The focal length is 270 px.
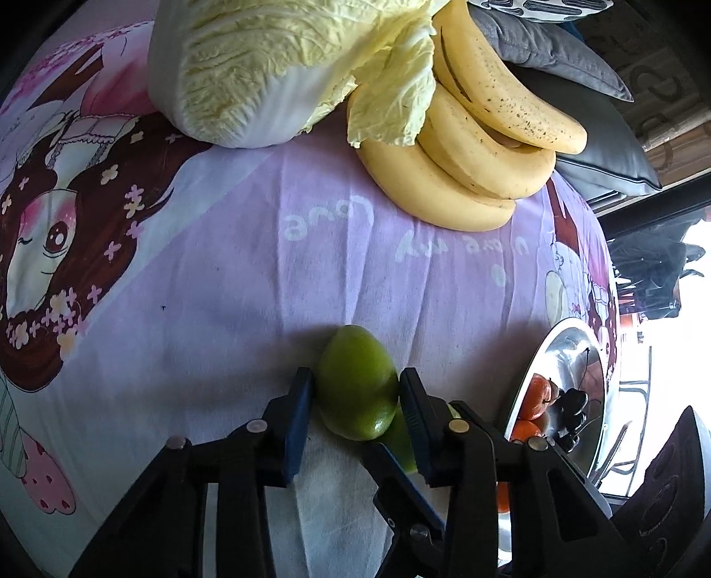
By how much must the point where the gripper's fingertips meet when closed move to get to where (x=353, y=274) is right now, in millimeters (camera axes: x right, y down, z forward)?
(0, -51, 13)

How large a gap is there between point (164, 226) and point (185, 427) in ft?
0.325

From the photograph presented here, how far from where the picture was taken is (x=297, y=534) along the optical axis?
0.358 ft

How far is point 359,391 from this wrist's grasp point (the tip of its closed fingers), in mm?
24

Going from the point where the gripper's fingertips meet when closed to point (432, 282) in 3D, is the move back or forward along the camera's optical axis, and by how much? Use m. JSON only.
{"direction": "forward", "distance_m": 0.034}

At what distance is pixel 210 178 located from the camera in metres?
0.121

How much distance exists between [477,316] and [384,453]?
11.3 cm

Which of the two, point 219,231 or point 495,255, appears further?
point 495,255

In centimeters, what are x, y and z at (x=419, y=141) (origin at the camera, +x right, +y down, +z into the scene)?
(3.7, -9.3, 13.1)

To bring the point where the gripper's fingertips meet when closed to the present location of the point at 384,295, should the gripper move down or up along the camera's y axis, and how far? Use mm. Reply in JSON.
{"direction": "up", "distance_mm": 41}

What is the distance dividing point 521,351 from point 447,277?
0.091m

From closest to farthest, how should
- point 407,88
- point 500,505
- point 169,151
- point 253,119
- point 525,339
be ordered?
point 407,88 < point 253,119 < point 169,151 < point 500,505 < point 525,339

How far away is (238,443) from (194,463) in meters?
0.017

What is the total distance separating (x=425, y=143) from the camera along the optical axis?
0.127 meters

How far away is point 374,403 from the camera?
0.108 m

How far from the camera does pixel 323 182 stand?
14.2 cm

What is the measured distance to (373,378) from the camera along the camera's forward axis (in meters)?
0.110

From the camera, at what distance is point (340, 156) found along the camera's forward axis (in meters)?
0.149

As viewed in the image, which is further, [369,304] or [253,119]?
[369,304]

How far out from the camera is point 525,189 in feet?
0.486

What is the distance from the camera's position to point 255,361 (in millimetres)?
119

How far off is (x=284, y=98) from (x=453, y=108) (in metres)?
0.086

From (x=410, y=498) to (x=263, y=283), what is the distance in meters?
0.115

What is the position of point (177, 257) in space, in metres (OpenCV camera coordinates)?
(-0.085, -0.023, 0.111)

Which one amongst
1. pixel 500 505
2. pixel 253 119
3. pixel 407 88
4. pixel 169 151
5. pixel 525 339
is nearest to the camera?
pixel 407 88

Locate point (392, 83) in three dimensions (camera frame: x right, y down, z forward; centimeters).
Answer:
(1.2, -7.1, 6.5)

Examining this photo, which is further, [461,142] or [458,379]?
[458,379]
